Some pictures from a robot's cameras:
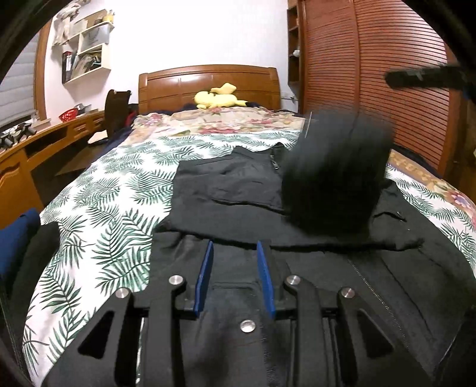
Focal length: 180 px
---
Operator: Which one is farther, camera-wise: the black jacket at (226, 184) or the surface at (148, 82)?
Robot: surface at (148, 82)
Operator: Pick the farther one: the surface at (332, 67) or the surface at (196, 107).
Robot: surface at (196, 107)
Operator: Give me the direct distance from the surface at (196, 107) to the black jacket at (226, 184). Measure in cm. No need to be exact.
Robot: 137
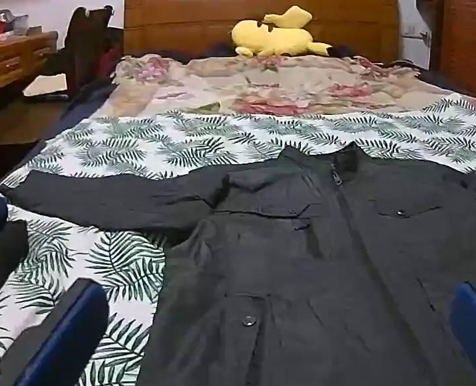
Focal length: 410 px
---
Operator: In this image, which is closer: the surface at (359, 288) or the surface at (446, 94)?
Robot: surface at (359, 288)
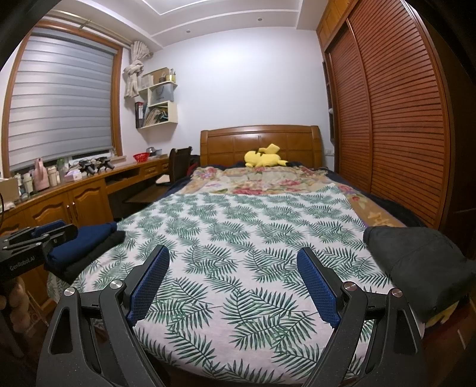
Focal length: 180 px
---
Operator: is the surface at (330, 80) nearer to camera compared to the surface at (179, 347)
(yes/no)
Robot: No
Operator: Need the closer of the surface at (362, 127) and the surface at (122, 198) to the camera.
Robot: surface at (362, 127)
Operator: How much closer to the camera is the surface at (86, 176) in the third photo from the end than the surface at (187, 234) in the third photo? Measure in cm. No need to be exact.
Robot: 25
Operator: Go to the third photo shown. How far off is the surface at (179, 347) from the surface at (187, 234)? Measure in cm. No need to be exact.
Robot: 50
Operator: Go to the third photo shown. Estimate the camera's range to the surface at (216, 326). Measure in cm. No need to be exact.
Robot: 29
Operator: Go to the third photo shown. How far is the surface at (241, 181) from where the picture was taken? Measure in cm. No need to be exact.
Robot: 166
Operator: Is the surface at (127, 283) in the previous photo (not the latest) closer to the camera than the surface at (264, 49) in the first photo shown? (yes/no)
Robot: Yes
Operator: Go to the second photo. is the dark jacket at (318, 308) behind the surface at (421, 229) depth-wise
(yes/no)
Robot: No
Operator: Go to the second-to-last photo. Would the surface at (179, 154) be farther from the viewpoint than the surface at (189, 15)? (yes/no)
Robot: No
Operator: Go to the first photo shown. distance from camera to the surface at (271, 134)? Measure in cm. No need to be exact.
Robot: 83
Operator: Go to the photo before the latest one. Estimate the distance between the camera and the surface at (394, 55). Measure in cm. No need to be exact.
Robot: 205
